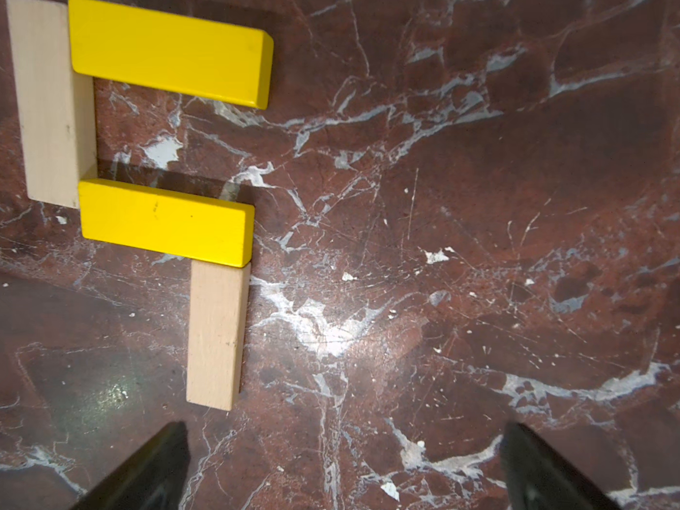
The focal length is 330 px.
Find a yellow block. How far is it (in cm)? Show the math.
Pixel: (145, 47)
Opposite edges: (70, 34), (270, 71)
Apparent size = sqrt((270 - 70)^2 + (71 - 34)^2) = 203 px
True size: about 9.3 cm
Distance from the camera = focal length * true size / apparent size = 330 * 9.3 / 203 = 15.1 cm
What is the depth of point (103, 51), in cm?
15.1
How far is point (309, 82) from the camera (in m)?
0.161
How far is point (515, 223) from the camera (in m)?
0.170
